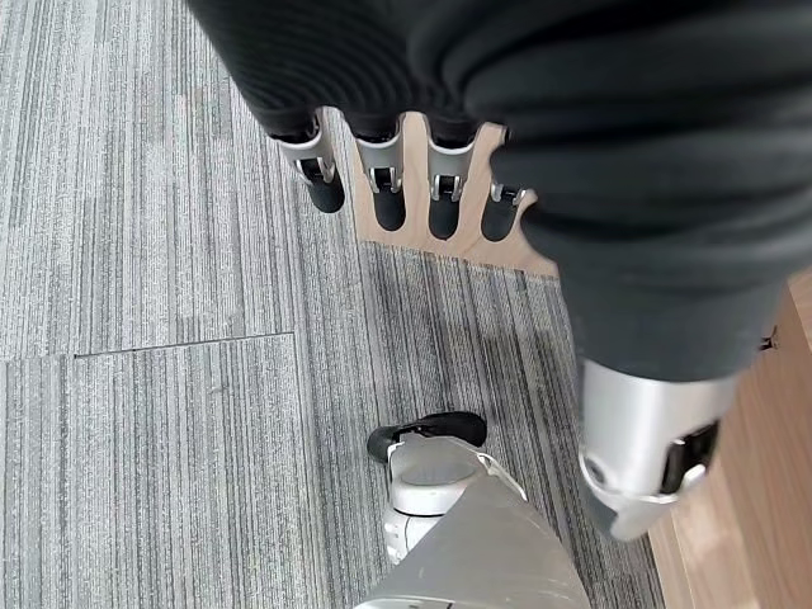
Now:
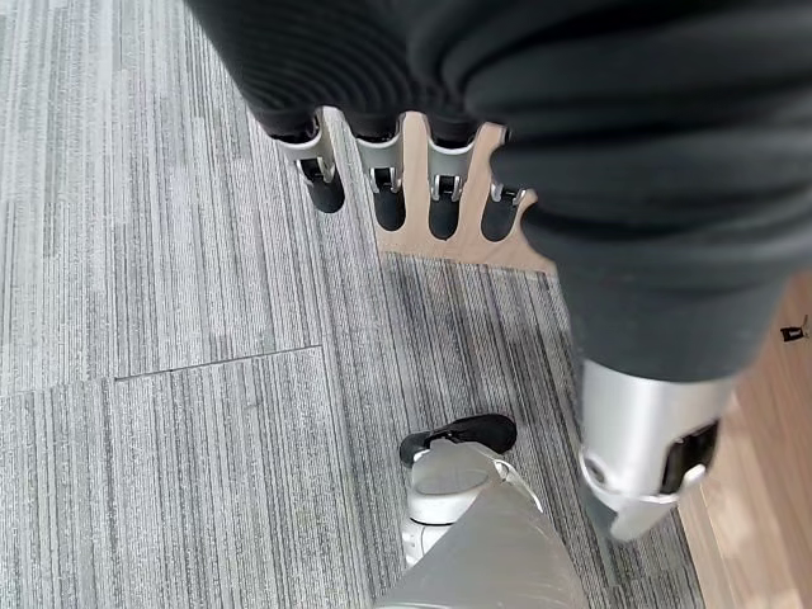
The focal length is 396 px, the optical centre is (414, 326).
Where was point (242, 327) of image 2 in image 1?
[212, 310]
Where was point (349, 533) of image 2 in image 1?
[310, 525]
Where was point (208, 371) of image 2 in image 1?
[173, 352]
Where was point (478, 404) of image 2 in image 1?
[450, 399]
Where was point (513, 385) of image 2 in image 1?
[486, 382]
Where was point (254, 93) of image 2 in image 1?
on the gripper
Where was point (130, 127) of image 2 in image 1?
[108, 100]
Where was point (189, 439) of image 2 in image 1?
[149, 422]
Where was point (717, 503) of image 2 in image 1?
[681, 507]
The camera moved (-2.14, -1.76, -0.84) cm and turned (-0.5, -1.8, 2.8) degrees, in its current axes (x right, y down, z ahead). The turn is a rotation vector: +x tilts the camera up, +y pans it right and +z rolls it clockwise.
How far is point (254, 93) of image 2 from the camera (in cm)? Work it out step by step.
Match in image 1: it moves with the camera, so can't triangulate
Depth by eye: about 8.0 cm
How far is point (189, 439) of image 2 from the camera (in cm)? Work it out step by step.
Match in image 1: (149, 422)
Lens distortion: small
With the camera's turn undone = (149, 422) rotated by (0.5, 1.8, -2.8) degrees = (172, 429)
Shift in x = 172 - 189 = -17 px
Pixels from centre = 172 - 414 = -242 px
Depth = (focal length * move right - pixels from centre * move ahead) / shift = (396 * (-2.14) - (-242) * (-0.84)) / (-17) = (-847.44 - 203.28) / (-17) = -1050.72 / (-17) = 61.8 cm
